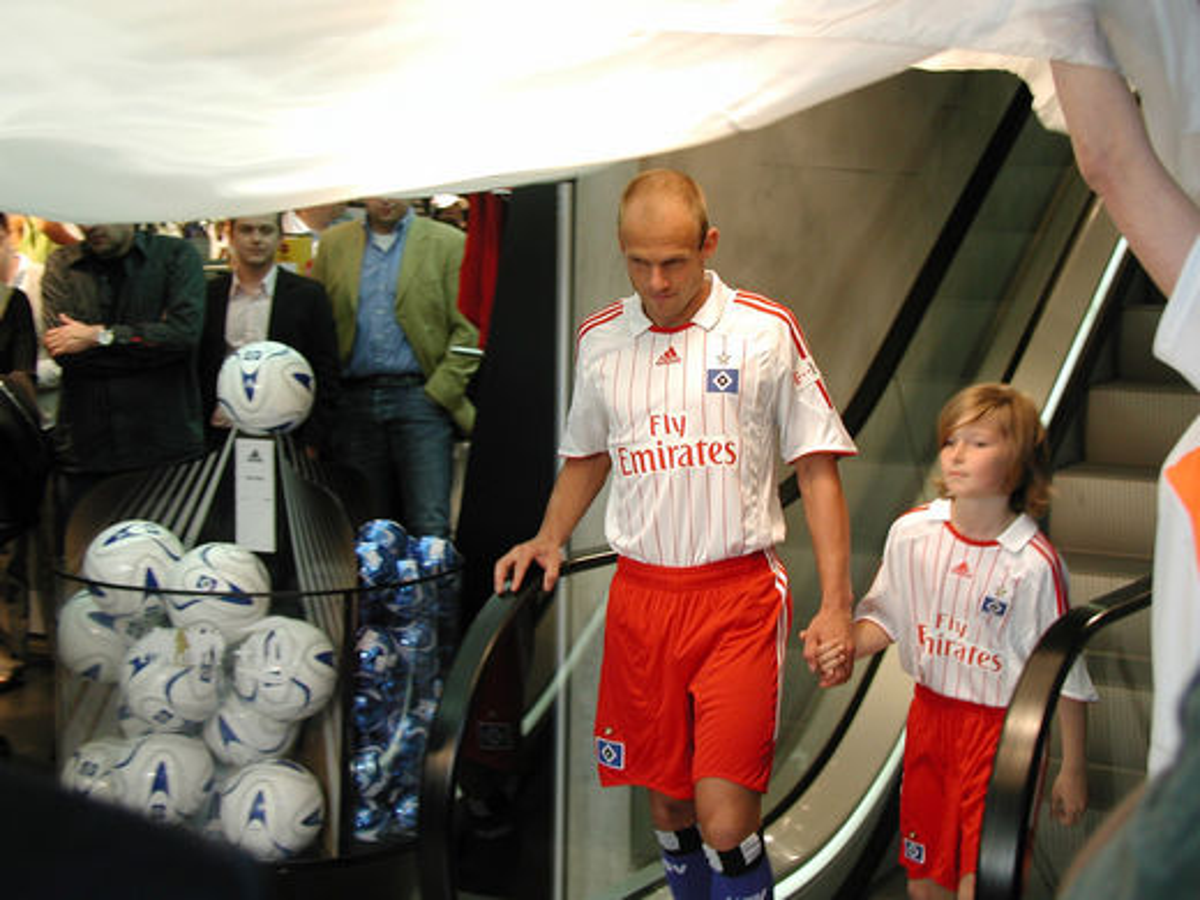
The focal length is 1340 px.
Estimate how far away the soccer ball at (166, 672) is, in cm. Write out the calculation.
Edge pixels: (117, 678), (226, 678)
Actual size ≈ 27.4 cm
Apparent size = 226 - 117 = 109 px
Distance from the camera = focal length · actual size / apparent size = 1340 · 27.4 / 109 = 336.8 cm
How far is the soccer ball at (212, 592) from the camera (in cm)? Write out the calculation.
Edge pixels: (165, 595), (269, 595)
Actual size ≈ 26.5 cm
Apparent size = 269 - 165 = 104 px
Distance from the camera = focal length · actual size / apparent size = 1340 · 26.5 / 104 = 341.4 cm
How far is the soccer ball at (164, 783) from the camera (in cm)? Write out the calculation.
Edge pixels: (112, 778), (215, 778)
Actual size ≈ 25.5 cm
Apparent size = 215 - 112 = 103 px
Distance from the camera = focal length · actual size / apparent size = 1340 · 25.5 / 103 = 331.7 cm
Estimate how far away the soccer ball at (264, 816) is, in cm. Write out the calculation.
Edge pixels: (218, 810), (325, 810)
Actual size ≈ 26.9 cm
Apparent size = 325 - 218 = 107 px
Distance from the camera = focal length · actual size / apparent size = 1340 · 26.9 / 107 = 336.9 cm
